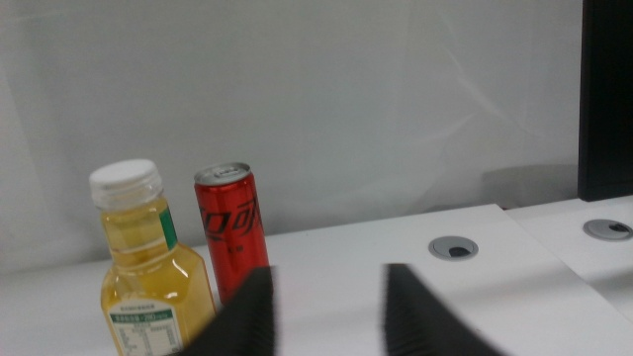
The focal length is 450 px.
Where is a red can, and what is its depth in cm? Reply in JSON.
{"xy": [225, 181], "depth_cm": 41.1}
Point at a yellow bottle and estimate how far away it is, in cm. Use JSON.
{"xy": [156, 300], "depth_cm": 27.9}
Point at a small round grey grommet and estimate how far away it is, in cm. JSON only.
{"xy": [449, 247], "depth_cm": 53.9}
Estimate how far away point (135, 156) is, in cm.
58.0
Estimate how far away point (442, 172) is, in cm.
66.6
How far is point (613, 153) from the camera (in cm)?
42.3
